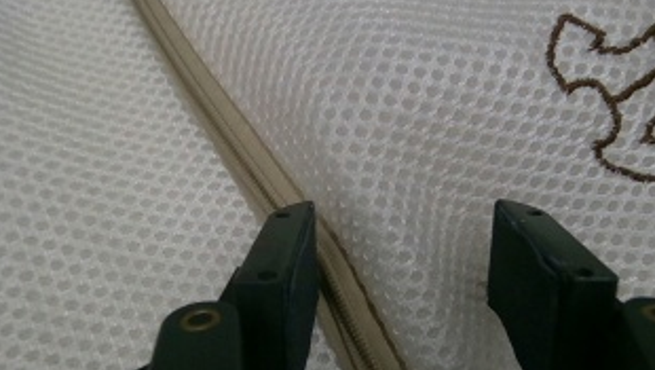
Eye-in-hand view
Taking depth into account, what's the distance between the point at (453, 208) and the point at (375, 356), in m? They're about 0.043 meters apart.
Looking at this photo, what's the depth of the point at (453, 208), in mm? Roughly 119 millimeters.
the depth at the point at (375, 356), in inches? I'd estimate 4.6 inches.
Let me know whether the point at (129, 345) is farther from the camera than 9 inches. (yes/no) No.
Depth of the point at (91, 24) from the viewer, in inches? It's about 6.5 inches away.
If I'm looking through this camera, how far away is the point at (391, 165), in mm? About 130 millimeters.
